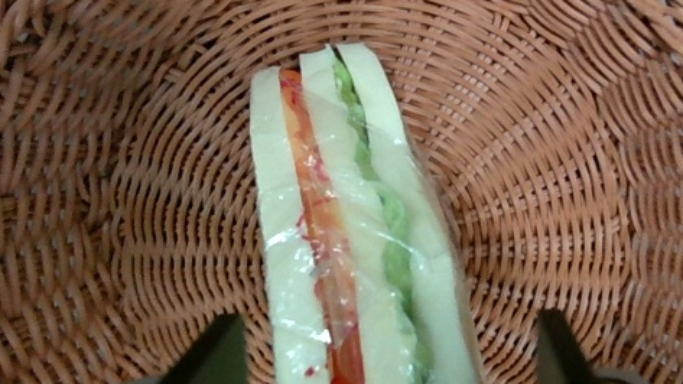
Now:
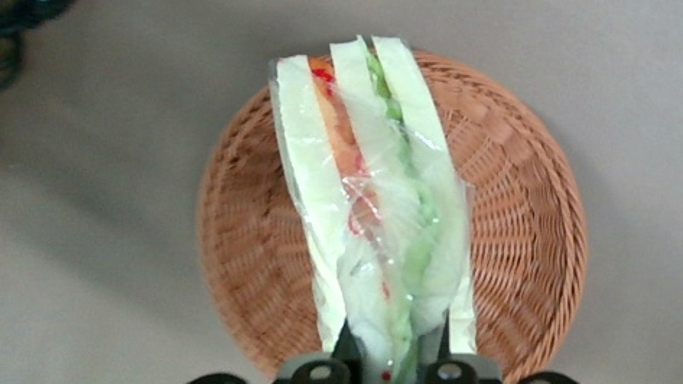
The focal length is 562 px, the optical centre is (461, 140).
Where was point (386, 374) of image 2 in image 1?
moved
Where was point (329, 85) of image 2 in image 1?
moved
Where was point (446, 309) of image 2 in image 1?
moved
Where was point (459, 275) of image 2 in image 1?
moved
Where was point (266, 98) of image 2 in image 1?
out of view
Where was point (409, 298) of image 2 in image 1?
moved
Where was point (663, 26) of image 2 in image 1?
out of view
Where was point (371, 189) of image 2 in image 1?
moved
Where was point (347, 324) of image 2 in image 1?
on the gripper
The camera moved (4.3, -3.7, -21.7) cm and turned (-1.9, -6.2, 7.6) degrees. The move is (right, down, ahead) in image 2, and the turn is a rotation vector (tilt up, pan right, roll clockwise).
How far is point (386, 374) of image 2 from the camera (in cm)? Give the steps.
In image 1: it moved, so can't triangulate
Depth by eye ≈ 12.4 cm
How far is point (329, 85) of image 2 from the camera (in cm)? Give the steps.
In image 1: it moved, so can't triangulate
Depth by eye ≈ 17.2 cm
